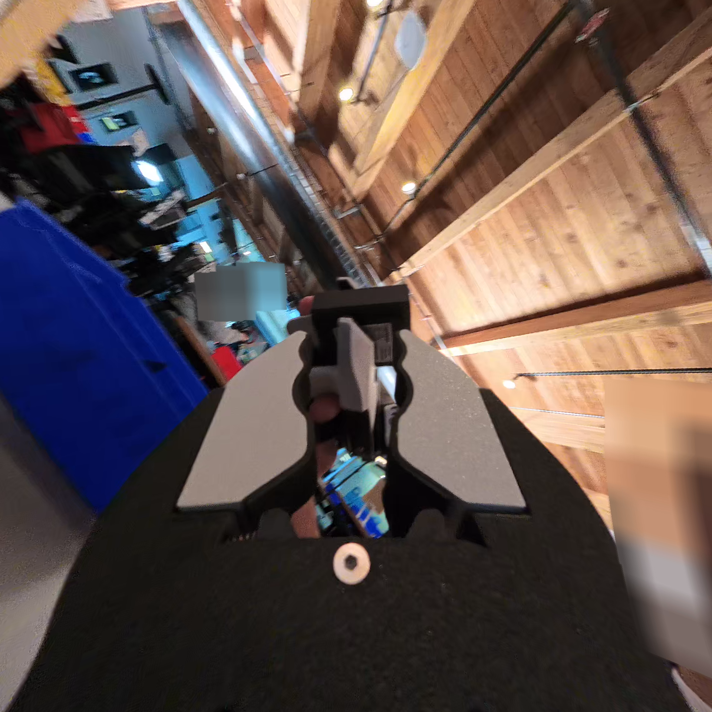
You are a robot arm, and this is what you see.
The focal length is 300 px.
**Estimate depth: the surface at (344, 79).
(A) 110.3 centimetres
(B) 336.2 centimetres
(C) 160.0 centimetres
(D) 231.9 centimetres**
B

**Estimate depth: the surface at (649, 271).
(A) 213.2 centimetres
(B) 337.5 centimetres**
A

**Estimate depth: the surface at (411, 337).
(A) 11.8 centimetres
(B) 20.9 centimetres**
A

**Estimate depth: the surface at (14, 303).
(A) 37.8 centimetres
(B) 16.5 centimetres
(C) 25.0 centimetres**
C

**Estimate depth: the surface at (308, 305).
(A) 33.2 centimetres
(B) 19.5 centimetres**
B

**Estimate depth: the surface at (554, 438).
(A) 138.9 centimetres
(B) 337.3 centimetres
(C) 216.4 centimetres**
B

